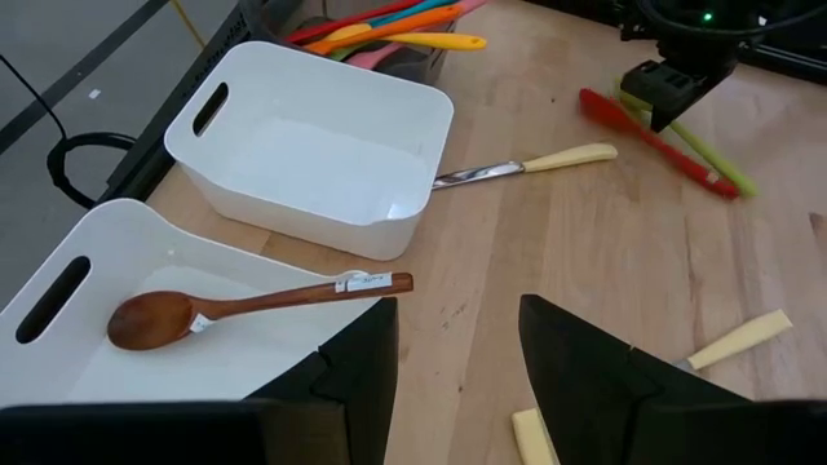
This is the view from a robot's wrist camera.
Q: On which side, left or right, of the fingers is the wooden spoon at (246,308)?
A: Left
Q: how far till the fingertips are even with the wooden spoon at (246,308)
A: About 14.5 centimetres
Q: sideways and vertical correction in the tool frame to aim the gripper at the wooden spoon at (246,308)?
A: Left by 12.3 centimetres and down by 8.2 centimetres
